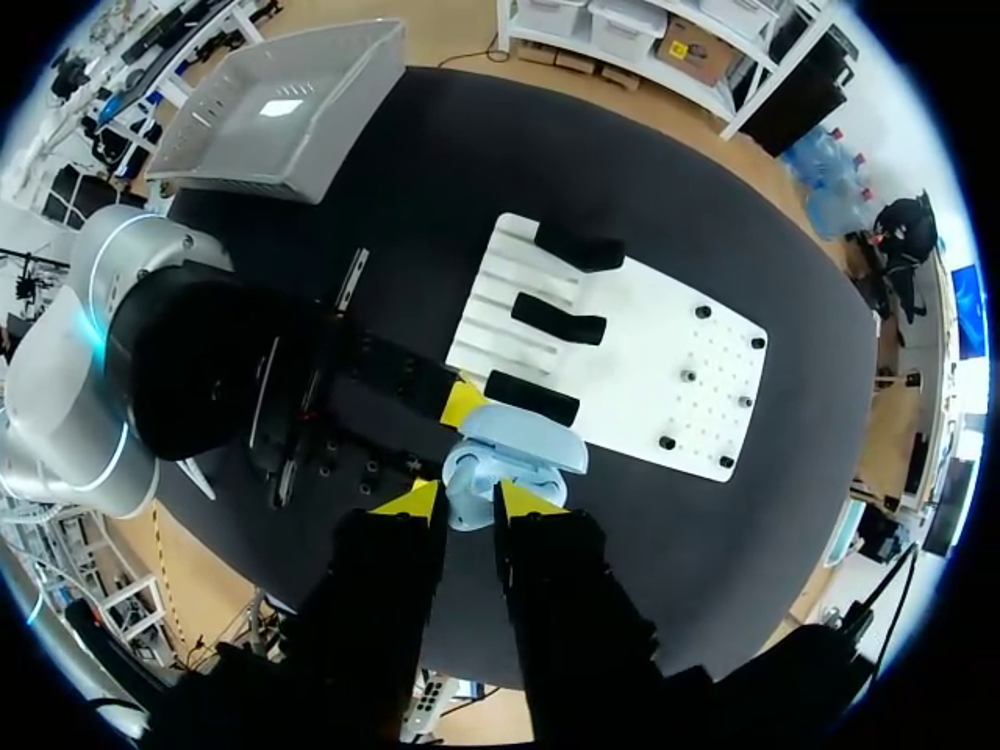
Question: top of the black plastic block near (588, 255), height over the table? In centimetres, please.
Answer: 4.5 cm

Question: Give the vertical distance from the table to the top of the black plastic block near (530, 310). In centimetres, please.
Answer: 4.6 cm

